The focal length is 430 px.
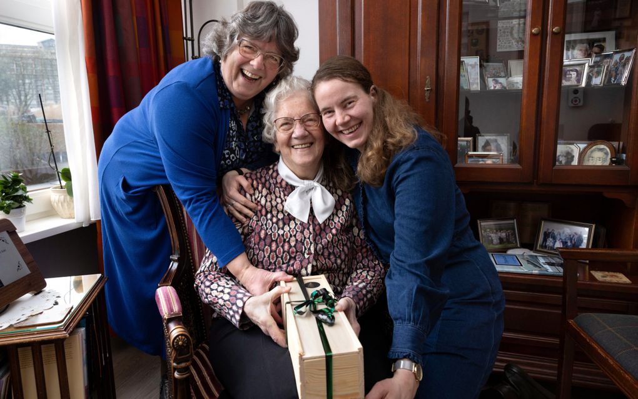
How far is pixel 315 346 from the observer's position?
822 millimetres

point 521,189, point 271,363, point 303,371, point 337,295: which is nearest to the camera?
point 303,371

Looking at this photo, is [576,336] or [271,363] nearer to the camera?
[271,363]

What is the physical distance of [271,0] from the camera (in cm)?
152

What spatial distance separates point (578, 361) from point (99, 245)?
2318mm

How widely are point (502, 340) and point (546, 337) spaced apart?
0.19m

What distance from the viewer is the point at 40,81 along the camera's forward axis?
207 centimetres

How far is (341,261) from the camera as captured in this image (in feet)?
4.44

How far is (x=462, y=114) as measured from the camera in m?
1.96

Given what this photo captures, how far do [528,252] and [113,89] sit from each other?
7.10 ft

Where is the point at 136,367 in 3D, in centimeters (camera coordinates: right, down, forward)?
(-93, 86, 217)

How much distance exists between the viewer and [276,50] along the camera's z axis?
1411mm

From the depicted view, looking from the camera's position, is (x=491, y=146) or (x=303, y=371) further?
(x=491, y=146)

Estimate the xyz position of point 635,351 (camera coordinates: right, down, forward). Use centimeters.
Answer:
(101, 49, 136)

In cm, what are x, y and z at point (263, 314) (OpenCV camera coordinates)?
(-15, 31, 115)

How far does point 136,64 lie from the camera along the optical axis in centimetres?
208

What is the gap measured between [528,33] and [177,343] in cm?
180

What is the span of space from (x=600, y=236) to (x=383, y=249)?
1338 millimetres

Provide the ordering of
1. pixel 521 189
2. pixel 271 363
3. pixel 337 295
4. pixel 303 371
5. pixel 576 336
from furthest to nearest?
pixel 521 189
pixel 576 336
pixel 337 295
pixel 271 363
pixel 303 371

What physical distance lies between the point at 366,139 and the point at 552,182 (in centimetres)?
106

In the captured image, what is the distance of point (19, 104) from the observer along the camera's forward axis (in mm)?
1995

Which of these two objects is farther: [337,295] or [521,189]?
[521,189]

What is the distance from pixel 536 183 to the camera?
1.91 meters
